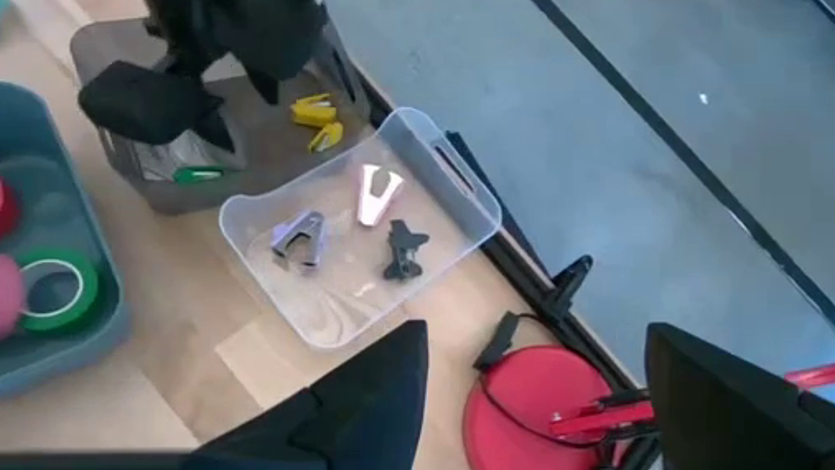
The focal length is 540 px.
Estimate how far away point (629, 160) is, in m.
1.809
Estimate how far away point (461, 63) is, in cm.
171.6
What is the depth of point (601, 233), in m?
1.665
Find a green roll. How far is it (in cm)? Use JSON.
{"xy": [45, 263], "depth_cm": 38.7}
